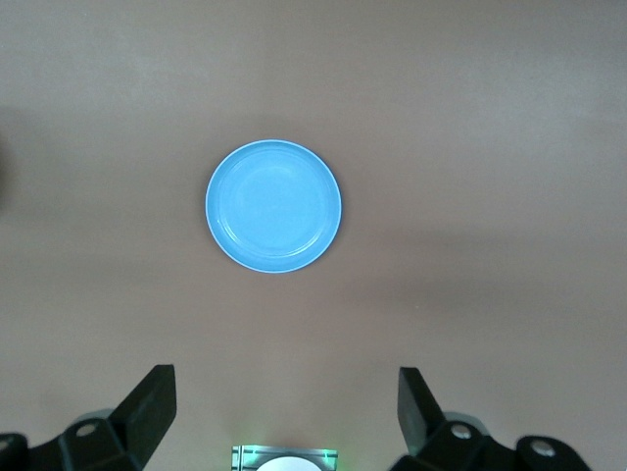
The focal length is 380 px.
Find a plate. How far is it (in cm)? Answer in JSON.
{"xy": [272, 208], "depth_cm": 57.6}
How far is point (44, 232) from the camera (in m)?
0.580
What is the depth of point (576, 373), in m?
0.669
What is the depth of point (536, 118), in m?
0.562
